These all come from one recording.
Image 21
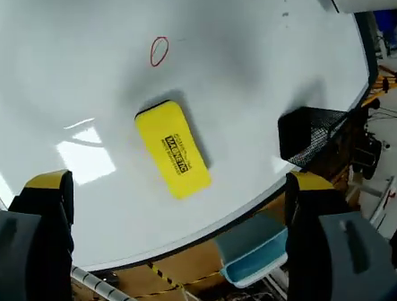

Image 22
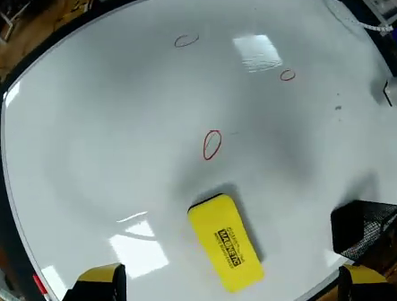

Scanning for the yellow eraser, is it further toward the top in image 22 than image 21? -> no
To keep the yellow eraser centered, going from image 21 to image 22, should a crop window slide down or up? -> down
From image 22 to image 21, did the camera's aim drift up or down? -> down
